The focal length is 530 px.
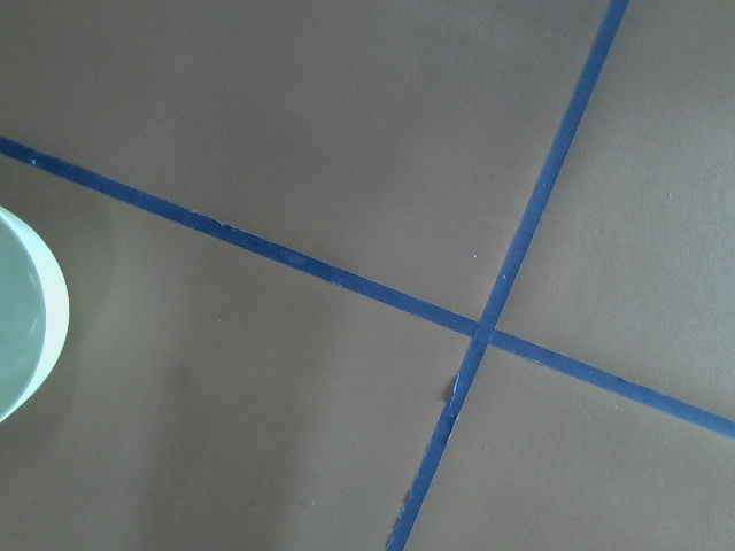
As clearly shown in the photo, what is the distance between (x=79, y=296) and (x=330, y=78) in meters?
0.199

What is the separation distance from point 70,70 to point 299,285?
185 mm

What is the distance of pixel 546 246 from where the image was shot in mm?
315

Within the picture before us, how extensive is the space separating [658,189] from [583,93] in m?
0.072

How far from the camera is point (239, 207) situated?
31.6 cm

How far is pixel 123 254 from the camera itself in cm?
31.8

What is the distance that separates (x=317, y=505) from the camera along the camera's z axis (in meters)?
0.324

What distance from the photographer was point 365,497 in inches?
12.73

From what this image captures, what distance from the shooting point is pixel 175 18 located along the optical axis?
12.24 inches

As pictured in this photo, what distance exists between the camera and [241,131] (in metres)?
0.314

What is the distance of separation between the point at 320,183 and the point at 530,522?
242mm

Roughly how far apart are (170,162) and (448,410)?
222mm

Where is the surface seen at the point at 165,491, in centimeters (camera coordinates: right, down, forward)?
(-12.4, 13.4, 32.4)

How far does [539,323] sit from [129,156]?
26.3 centimetres

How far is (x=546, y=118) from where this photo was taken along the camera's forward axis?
0.311 meters

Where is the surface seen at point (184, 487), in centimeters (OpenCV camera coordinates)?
(-11.3, 13.1, 32.4)

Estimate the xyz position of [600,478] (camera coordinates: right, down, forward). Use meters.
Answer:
(0.140, 0.124, 0.321)

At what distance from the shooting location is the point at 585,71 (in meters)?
0.310
